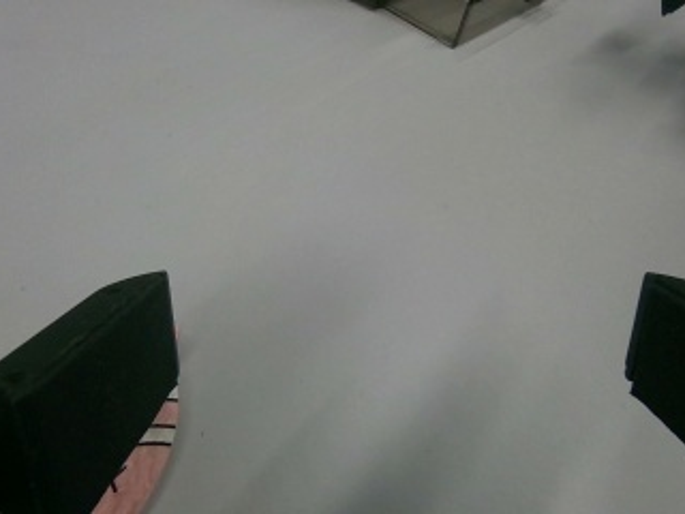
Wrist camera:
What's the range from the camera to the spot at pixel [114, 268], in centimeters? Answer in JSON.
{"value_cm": 17.1}

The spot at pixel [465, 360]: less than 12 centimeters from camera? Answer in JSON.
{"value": false}

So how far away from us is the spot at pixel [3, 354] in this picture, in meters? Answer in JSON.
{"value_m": 0.147}

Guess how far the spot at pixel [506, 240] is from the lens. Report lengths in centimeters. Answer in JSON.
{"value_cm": 20.1}

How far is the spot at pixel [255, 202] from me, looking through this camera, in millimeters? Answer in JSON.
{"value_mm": 199}

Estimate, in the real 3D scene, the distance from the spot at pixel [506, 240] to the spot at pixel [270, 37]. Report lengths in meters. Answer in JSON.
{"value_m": 0.194}

